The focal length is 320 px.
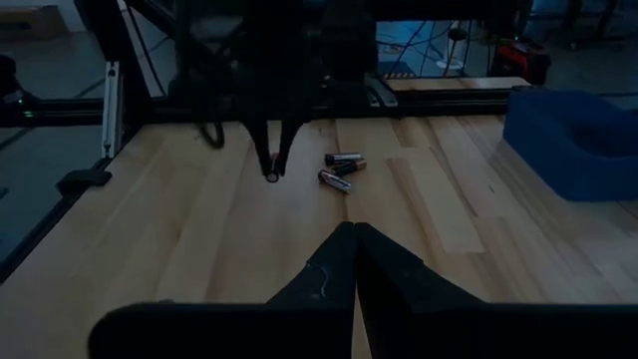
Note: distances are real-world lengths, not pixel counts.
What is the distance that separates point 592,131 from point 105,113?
720 millimetres

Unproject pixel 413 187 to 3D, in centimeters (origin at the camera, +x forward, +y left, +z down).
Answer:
(40.8, -11.6, 0.9)

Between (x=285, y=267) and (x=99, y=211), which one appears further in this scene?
(x=99, y=211)

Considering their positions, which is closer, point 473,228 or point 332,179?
point 473,228

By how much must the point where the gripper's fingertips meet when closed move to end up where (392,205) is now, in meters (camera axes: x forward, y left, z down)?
(0.272, -0.073, 0.011)

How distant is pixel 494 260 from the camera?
1.033 feet

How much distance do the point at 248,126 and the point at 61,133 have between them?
441mm

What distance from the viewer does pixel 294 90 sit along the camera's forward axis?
0.844 feet

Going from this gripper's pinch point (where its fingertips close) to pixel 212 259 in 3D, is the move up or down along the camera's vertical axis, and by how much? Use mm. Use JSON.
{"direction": "down", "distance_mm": 60}

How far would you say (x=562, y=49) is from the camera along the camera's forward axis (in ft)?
11.248

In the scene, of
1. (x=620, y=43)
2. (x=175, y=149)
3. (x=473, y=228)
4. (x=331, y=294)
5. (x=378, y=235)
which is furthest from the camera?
(x=620, y=43)

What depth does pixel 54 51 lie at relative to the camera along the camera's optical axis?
12.107 ft

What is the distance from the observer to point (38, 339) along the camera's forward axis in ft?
0.848

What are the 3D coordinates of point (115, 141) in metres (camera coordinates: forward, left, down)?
(0.474, 0.306, -0.059)

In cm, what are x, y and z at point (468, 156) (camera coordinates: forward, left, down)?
(46.3, -21.0, -3.6)

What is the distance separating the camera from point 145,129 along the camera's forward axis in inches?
21.44

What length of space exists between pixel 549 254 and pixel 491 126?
27.8cm

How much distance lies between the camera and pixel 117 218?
36.8 cm

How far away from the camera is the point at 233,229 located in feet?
1.158

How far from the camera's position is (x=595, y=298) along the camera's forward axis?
280 mm

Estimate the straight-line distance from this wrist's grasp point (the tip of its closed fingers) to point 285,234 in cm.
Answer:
24.6

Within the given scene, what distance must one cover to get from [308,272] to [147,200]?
387 millimetres

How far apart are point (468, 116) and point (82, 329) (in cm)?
59.4

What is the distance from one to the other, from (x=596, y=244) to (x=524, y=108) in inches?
7.90

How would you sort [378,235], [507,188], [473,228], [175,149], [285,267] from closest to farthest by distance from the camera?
[378,235] → [285,267] → [473,228] → [507,188] → [175,149]

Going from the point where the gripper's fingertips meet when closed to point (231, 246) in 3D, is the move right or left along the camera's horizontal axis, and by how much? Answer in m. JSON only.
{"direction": "left", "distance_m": 0.103}
